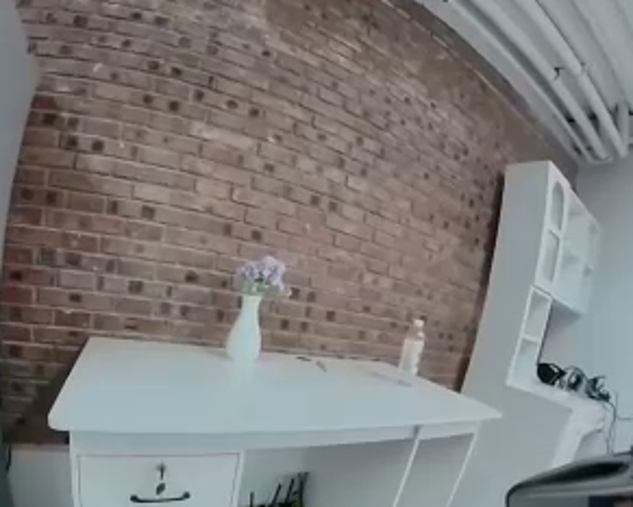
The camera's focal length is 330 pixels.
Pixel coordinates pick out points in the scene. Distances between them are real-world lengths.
Report the point-to-point distance between pixel (431, 440) and pixel (133, 177). Reply in plain English. The direct distance between pixel (431, 440) and pixel (133, 177) works out to 134.3 centimetres.
From where the camera stands, is the top drawer or pixel (77, 314) closer? Reply in plain English. From the camera's viewpoint, the closer of the top drawer and pixel (77, 314) is the top drawer.
What distance is pixel (68, 303) from the camera at? Reply in plain English. The camera is separated from pixel (68, 303) by 81.8 centimetres.
